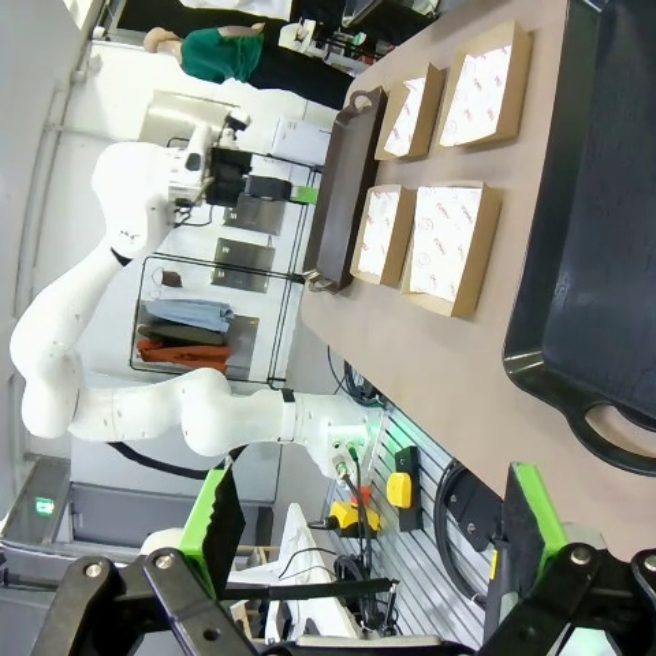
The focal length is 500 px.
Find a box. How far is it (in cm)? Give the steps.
Location: (455, 212)
Edge pixels: (439, 314), (462, 182)
Size in pixels = √((462 - 439)² + (314 - 182)²) = 134 px
Physical size ≈ 14.8 cm
Distance from the camera = focal length × physical size / size in pixels = 500 × 14.8 / 134 = 55.2 cm
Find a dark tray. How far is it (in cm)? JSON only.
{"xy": [655, 310], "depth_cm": 29.8}
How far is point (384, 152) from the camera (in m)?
0.755
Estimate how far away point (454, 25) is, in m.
0.611
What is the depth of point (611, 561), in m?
0.090
